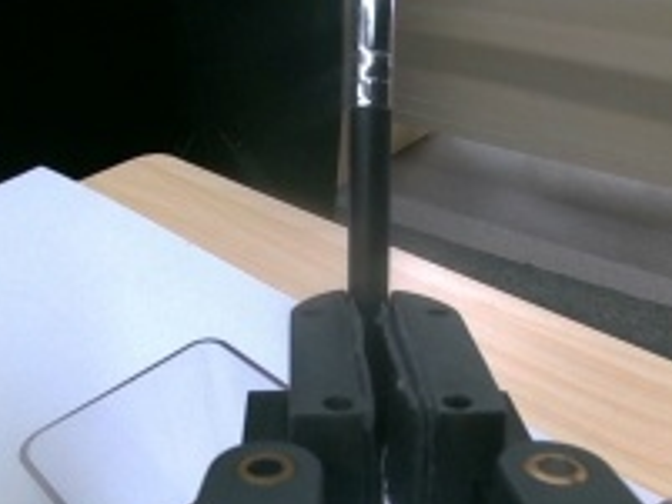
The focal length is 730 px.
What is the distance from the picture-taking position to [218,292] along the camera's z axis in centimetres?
39.8

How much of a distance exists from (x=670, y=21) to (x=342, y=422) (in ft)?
4.393

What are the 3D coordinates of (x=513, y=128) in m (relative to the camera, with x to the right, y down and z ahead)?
(0.357, -0.248, 1.513)

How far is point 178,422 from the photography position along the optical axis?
19.6 cm

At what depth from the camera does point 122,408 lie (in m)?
0.185

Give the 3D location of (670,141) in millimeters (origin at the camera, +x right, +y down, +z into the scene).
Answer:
(586, -191, 1317)

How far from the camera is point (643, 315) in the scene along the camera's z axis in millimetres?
1549

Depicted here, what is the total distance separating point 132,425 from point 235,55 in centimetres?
99.3

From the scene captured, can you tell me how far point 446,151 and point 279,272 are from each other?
1.639 metres

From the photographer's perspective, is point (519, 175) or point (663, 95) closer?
point (663, 95)

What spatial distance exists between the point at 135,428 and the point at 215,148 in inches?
39.05

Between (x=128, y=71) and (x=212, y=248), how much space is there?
0.580 meters

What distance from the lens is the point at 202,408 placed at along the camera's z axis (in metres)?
0.201

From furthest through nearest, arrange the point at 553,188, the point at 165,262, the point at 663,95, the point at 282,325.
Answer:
the point at 553,188, the point at 663,95, the point at 165,262, the point at 282,325

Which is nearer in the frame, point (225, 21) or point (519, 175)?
point (225, 21)

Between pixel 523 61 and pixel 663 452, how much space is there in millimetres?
1228

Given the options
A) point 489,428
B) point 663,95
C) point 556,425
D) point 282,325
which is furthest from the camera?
point 663,95

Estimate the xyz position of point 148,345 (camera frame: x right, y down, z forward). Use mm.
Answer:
(-95, 48, 361)

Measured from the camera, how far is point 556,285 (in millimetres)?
1668

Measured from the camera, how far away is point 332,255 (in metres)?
0.466

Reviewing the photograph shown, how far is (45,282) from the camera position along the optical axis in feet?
1.369

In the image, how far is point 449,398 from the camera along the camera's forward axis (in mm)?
77

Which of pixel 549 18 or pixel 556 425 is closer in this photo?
pixel 556 425
